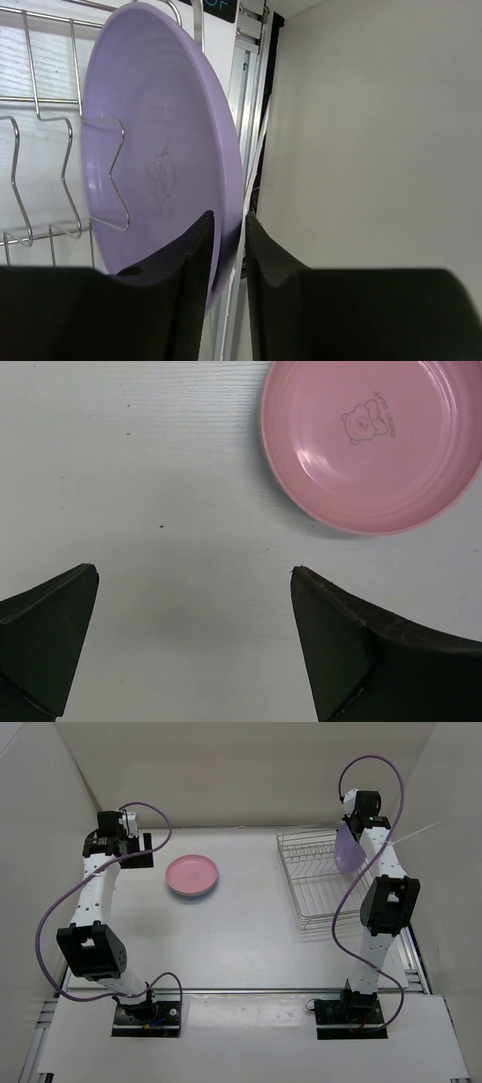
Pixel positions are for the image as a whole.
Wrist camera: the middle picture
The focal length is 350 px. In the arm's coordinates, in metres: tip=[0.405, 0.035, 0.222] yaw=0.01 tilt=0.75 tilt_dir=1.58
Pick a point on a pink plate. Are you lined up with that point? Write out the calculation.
Pink plate: pixel (377, 423)
Where the gripper would land if it went straight down: (200, 522)
Error right in the picture ≈ 0.163 m
Error up in the picture ≈ 0.093 m
Picture right, in the arm's axes = (cos(yaw), sin(yaw)) = (cos(0.01), sin(0.01)) = (1.000, 0.010)
Picture up, in the arm's axes = (-sin(yaw), cos(yaw)) = (-0.010, 1.000)
Move = error right × picture right + error up × picture up = 0.163 × (1.000, 0.010) + 0.093 × (-0.010, 1.000) = (0.162, 0.095) m
Goal = tip + move = (0.405, 0.035) + (0.162, 0.095) = (0.567, 0.130) m
Length of the move = √(0.162² + 0.095²) = 0.188 m
Lined up (within 0.02 m)? 0.188 ≥ 0.02, so no
